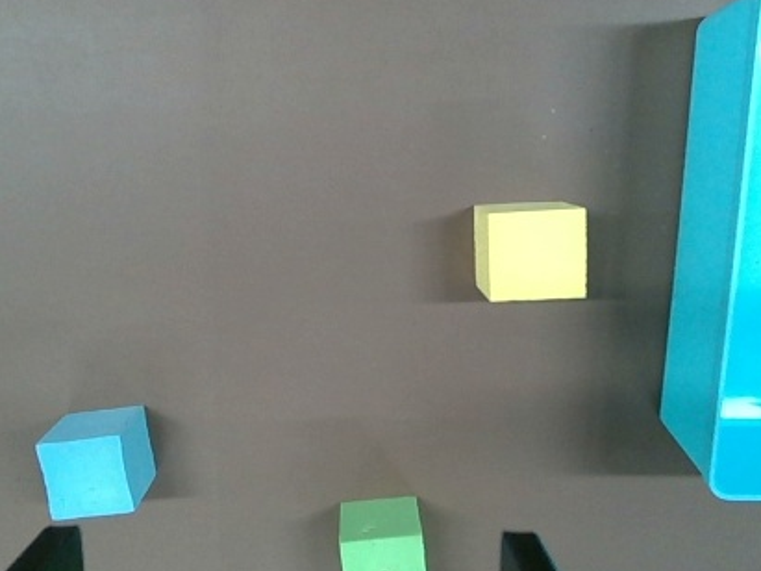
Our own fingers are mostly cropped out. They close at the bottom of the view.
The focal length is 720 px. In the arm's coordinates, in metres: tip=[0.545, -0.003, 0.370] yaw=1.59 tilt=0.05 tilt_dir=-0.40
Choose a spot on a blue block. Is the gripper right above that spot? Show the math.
Blue block: pixel (95, 458)
Going straight down, the gripper lands at: (336, 283)
Gap right in the image: about -0.169 m
Gap up in the image: about -0.113 m
Image right, in the arm's axes = (cos(yaw), sin(yaw)) = (cos(1.59), sin(1.59)) = (-0.019, 1.000)
Image up, in the arm's axes = (-sin(yaw), cos(yaw)) = (-1.000, -0.019)
Move = gap right * image right + gap up * image up = -0.169 * (-0.019, 1.000) + (-0.113) * (-1.000, -0.019) = (0.116, -0.167) m
Goal = tip + move = (0.545, -0.003) + (0.116, -0.167) = (0.661, -0.170) m
Distance to move = sqrt(0.116^2 + (-0.167)^2) = 0.203 m
Lined up (within 0.02 m)? 0.203 >= 0.02, so no
